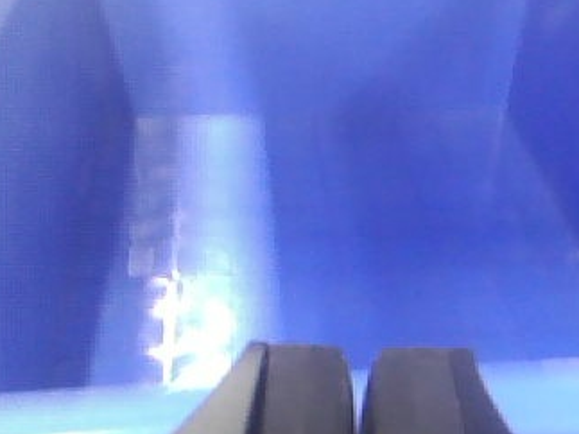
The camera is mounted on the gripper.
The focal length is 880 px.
Distance of the spot at column 436, row 106 from the lens? A rough figure will do.
Answer: ~68 cm.
Distance of the spot at column 413, row 250 from the lens? A rough figure will do.
Answer: ~55 cm.
Distance of the spot at column 167, row 90 from the lens? A rough figure will do.
Answer: ~66 cm.
Distance of the spot at column 316, row 88 from the lens? A rough figure will do.
Answer: ~67 cm.
Distance of the spot at column 289, row 305 from the lens? A rough figure will do.
Answer: ~51 cm.
Distance of the spot at column 232, row 142 from the lens? A rough figure will do.
Answer: ~65 cm.
